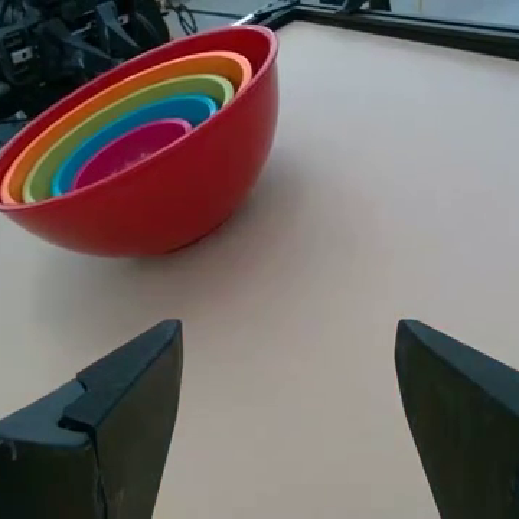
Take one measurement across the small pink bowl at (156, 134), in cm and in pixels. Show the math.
True size ≈ 11.2 cm
Opposite edges: (75, 175), (185, 121)
Size in pixels = √((185 − 75)² + (175 − 121)²) = 123 px
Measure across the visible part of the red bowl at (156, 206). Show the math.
True size ≈ 20.2 cm
Opposite edges: (22, 227), (277, 87)
Size in pixels = √((277 − 22)² + (227 − 87)²) = 291 px
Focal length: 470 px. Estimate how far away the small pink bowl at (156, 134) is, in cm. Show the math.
Distance = focal length × true size / size in pixels = 470 × 11.2 / 123 = 42.8 cm
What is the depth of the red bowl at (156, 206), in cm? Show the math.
Distance = focal length × true size / size in pixels = 470 × 20.2 / 291 = 32.6 cm
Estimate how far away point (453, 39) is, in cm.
48.0
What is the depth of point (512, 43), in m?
0.420
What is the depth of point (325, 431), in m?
0.229
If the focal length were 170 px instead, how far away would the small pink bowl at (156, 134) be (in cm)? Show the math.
Distance = focal length × true size / size in pixels = 170 × 11.2 / 123 = 15.5 cm
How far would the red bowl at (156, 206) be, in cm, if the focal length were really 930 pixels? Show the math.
Distance = focal length × true size / size in pixels = 930 × 20.2 / 291 = 64.6 cm
